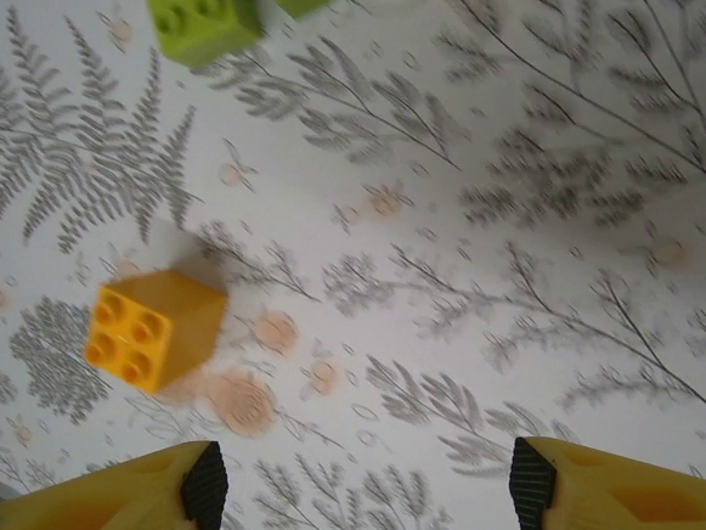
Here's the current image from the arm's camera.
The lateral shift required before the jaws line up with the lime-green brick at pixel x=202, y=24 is 0.06m to the left.
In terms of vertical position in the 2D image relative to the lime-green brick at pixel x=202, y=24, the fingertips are further down.
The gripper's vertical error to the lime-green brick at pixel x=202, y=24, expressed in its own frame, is 0.08m up.
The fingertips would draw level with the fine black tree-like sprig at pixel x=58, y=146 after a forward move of 0.14m.
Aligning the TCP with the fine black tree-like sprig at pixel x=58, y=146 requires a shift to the left.
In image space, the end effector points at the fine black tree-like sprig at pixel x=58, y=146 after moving up.
